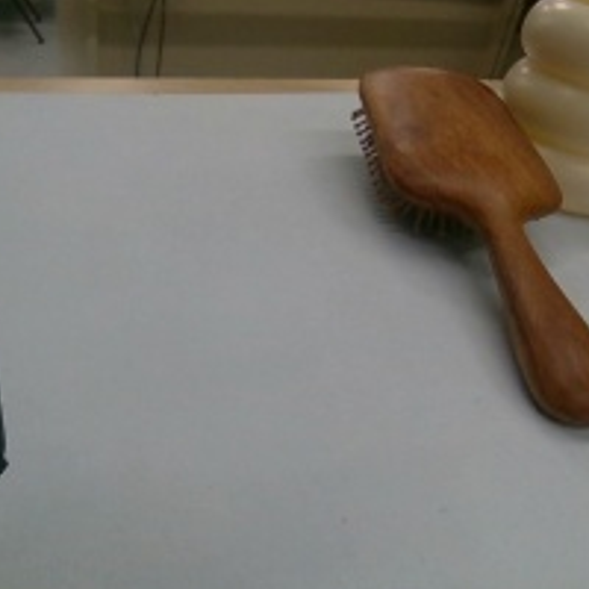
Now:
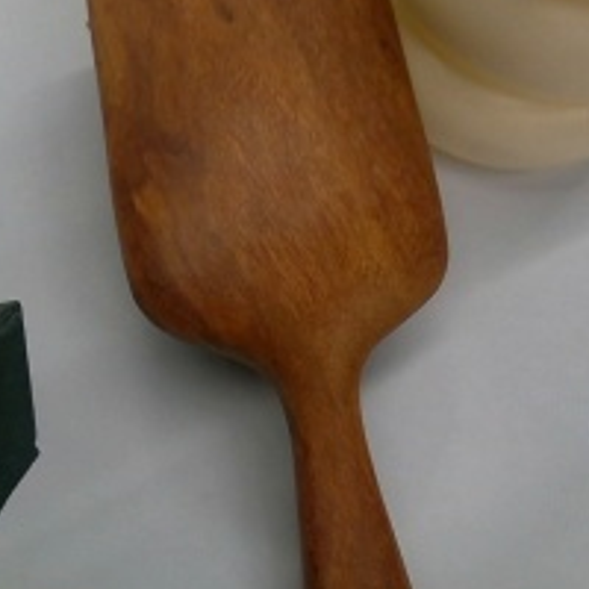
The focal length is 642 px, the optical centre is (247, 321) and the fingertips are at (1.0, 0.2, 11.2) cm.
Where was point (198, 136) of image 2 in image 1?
[428, 128]
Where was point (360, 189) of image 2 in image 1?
[511, 154]
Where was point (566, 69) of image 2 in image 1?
out of view
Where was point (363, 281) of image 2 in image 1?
[520, 182]
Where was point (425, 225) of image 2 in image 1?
[547, 175]
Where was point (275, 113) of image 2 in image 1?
[464, 125]
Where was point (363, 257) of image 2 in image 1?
[518, 174]
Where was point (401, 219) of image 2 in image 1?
[534, 169]
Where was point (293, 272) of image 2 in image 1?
[481, 171]
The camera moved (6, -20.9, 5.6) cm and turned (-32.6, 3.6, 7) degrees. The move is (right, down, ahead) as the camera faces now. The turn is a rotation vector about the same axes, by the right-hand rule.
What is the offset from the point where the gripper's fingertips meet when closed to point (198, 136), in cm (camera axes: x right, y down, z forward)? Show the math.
Same point in image 1: (428, 128)
Lens distortion: small
Corrected for the turn = (428, 128) rotated by (32.6, -3.6, -7) degrees = (394, -449)
Shift in y = -449 - 136 = -585 px
Pixels from centre = -449 - 321 = -770 px
Depth = (focal length * move down - pixels from centre * move ahead) / shift = (642 * (-20.9) - (-770) * 5.6) / (-585) = (-13417.8 - (-4312)) / (-585) = -9105.8 / (-585) = 15.6 cm
Right of the camera = (x - centre x) * depth / focal length = (198 - 247) * 15.6 / 642 = -1.2 cm
Down from the camera = (y - centre y) * depth / focal length = (136 - 321) * 15.6 / 642 = -4.5 cm
Offset = (right, down, depth) - fingertips = (-1.2, -4.5, 15.6) - (1.0, 0.2, 11.2) = (-2.2, -4.7, 4.4) cm
Is that point where the fingertips would close? no
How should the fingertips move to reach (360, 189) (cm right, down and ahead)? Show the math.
Same point in image 1: (511, 154)
Lens distortion: small
Corrected for the turn = (511, 154) rotated by (32.6, -3.6, -7) degrees = (508, -406)
Shift in y = -406 - 189 = -595 px
Pixels from centre = -406 - 321 = -727 px
Depth = (focal length * move down - pixels from centre * move ahead) / shift = (642 * (-20.9) - (-727) * 5.6) / (-595) = (-13417.8 - (-4071.2)) / (-595) = -9346.6 / (-595) = 15.7 cm
Right of the camera = (x - centre x) * depth / focal length = (360 - 247) * 15.7 / 642 = 2.8 cm
Down from the camera = (y - centre y) * depth / focal length = (189 - 321) * 15.7 / 642 = -3.2 cm
Offset = (right, down, depth) - fingertips = (2.8, -3.2, 15.7) - (1.0, 0.2, 11.2) = (1.8, -3.4, 4.5) cm
Is that point where the fingertips would close? no
